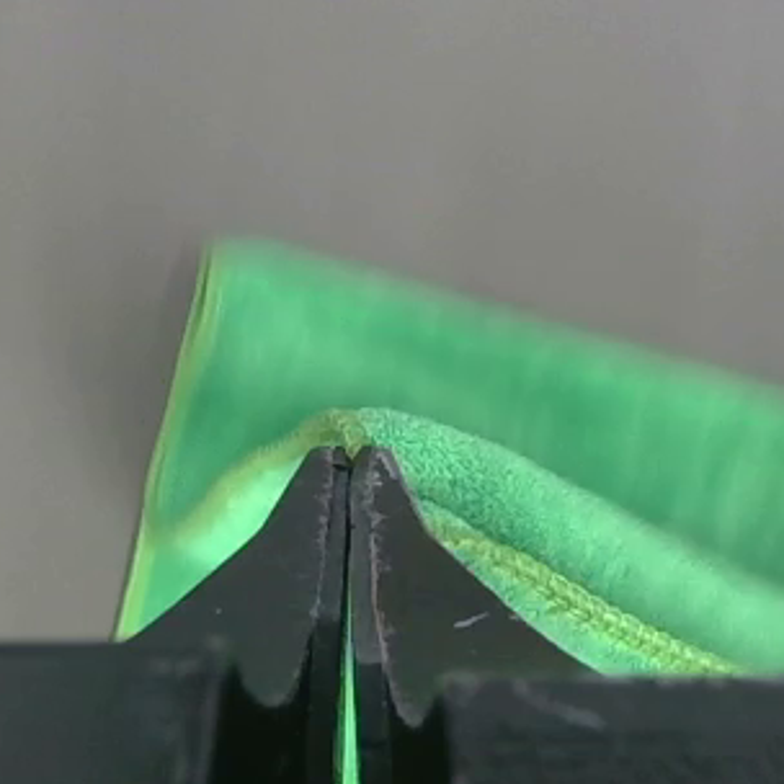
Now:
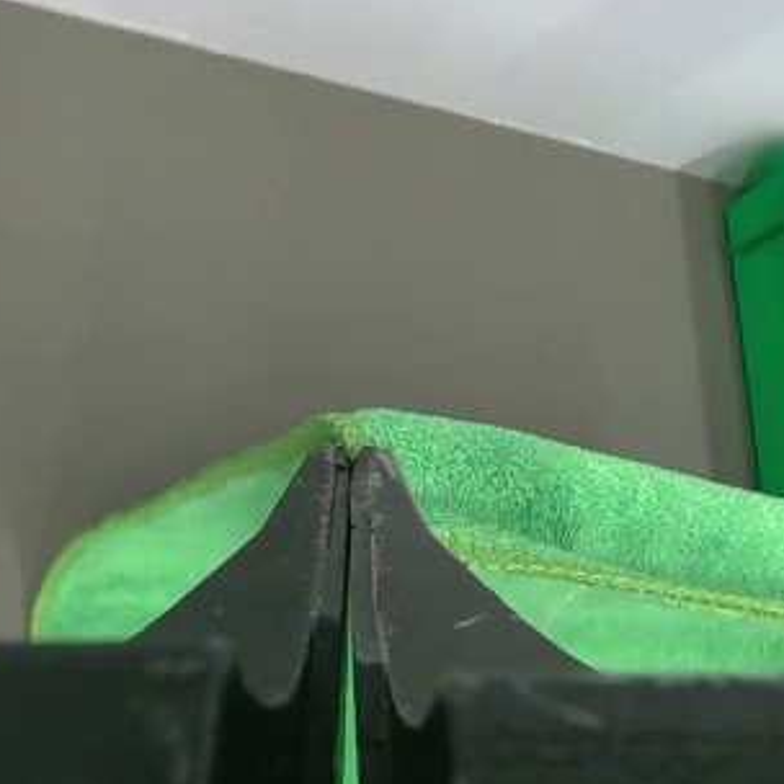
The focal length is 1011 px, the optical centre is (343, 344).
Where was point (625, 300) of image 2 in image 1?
out of view
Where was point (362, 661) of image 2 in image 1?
on the gripper
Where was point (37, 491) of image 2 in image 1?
[225, 115]
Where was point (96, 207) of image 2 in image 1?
out of view
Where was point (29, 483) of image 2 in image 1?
[217, 105]
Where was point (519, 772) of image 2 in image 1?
on the gripper
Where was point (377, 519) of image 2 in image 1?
on the gripper
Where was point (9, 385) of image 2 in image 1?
out of view
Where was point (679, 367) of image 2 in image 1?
out of view
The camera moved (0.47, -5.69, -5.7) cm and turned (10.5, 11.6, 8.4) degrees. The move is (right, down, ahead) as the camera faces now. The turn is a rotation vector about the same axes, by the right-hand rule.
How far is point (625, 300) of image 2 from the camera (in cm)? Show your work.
In image 1: out of view, so can't triangulate
Depth by eye ≈ 53.1 cm
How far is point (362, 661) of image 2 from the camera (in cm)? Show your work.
In image 1: it moves with the camera, so can't triangulate
Depth by eye ≈ 7.5 cm
